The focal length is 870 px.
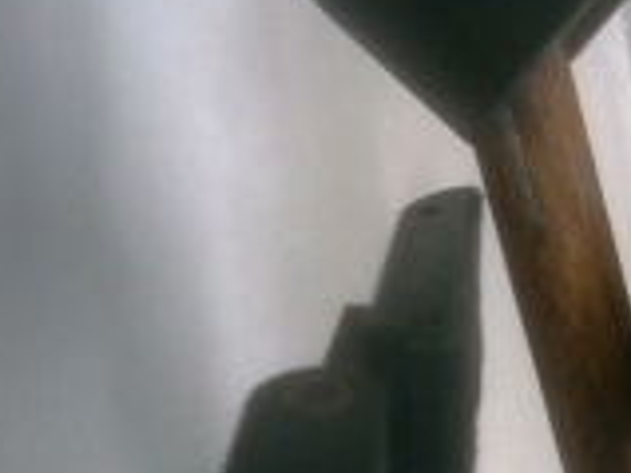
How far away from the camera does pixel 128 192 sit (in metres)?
0.13

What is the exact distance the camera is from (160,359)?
13.1 cm

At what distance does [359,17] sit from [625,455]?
4.6 cm

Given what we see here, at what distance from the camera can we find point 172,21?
0.14 meters

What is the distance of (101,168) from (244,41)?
37mm

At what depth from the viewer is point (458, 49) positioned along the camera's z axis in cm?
6.4

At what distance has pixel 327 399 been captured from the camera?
0.07 meters

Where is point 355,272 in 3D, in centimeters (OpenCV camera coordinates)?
(0.8, 0.6, 16.0)

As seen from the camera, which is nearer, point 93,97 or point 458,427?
point 458,427

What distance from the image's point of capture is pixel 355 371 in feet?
0.24

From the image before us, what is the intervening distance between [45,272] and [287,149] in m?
0.05

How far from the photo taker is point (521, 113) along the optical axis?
0.243 feet

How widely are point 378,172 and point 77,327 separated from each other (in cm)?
6.8

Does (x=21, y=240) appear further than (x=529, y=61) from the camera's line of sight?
Yes

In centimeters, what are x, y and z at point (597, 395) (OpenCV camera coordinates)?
(2.6, 1.5, 7.7)

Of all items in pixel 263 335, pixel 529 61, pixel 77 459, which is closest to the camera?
pixel 529 61

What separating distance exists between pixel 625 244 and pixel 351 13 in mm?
183

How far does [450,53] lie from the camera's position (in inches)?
2.55

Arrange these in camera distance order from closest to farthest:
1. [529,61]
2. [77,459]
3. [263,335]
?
[529,61]
[77,459]
[263,335]

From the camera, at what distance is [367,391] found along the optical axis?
0.07 m

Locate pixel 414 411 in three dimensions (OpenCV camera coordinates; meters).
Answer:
(0.008, 0.014, 0.071)

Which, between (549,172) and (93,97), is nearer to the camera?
(549,172)
